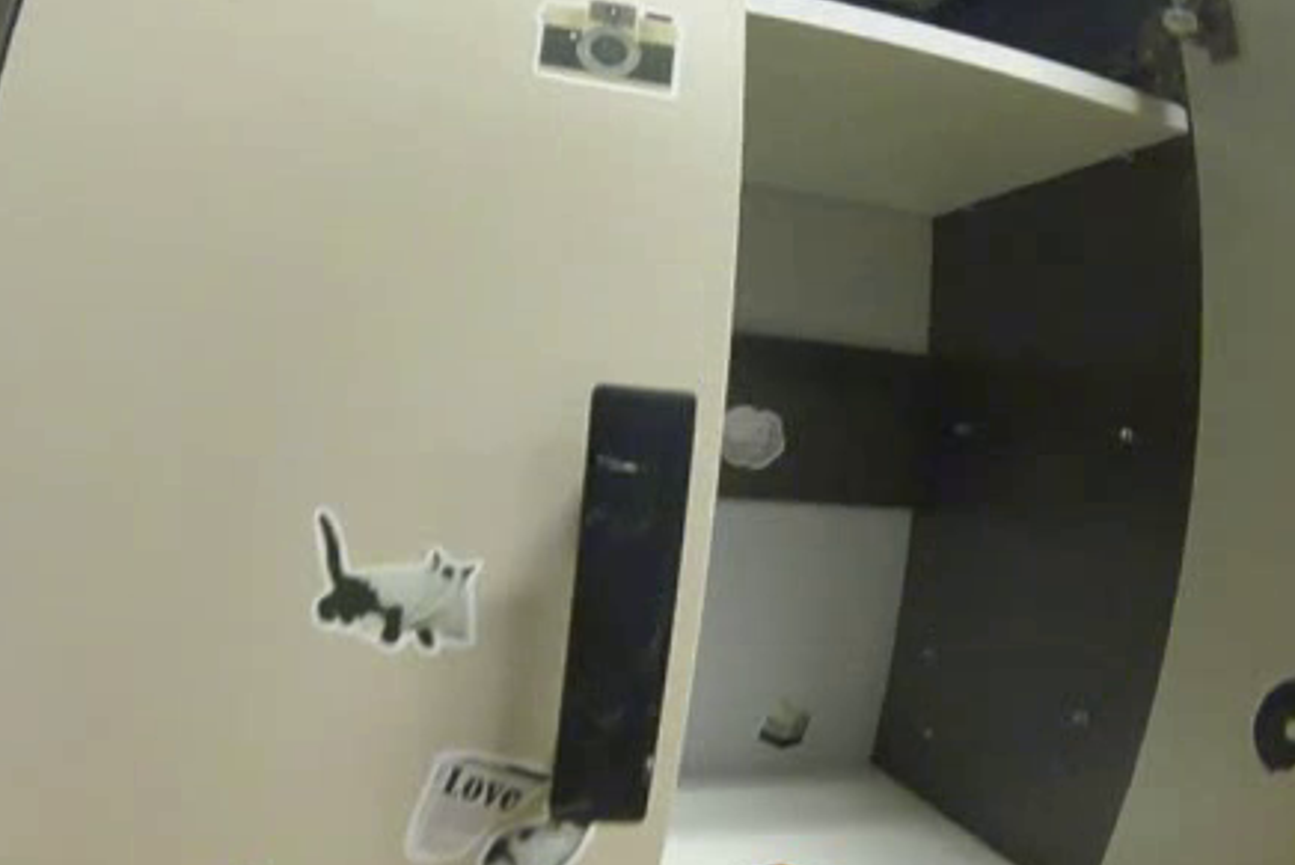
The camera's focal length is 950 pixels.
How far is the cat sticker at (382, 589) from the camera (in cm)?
30.3
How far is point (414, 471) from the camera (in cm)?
28.8
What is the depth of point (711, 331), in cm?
29.5
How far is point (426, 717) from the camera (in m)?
0.29
